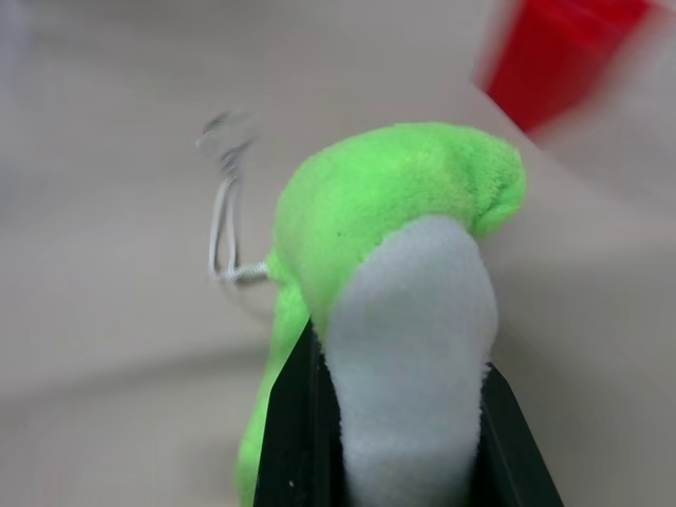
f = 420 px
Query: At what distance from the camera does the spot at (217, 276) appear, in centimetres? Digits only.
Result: 12.5
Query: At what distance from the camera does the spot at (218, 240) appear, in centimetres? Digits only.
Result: 12.9
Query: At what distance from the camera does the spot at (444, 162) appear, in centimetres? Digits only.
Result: 6.8
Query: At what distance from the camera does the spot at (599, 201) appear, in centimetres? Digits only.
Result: 13.1
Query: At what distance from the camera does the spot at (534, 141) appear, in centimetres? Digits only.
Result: 14.4
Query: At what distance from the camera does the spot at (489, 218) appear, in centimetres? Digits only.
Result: 8.3
